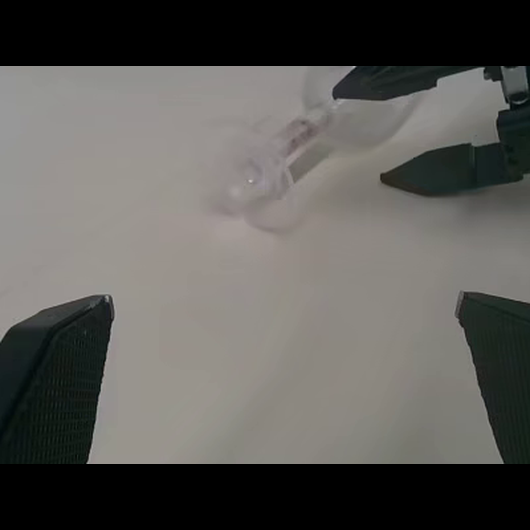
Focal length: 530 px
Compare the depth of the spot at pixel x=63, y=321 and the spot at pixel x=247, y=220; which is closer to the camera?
The spot at pixel x=63, y=321.
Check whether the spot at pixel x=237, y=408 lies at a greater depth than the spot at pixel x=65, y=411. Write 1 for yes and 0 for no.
1
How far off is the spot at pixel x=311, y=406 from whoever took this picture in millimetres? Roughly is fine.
About 213 millimetres.
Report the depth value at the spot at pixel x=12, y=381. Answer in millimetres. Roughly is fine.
About 65 millimetres.
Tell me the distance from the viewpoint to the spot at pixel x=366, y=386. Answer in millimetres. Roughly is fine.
About 217 millimetres.
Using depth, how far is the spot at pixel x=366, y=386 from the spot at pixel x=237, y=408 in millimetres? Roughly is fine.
About 54 millimetres.
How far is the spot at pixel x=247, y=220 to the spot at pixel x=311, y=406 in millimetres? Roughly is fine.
About 128 millimetres.
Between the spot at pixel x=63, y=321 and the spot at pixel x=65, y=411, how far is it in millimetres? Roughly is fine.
About 14 millimetres.
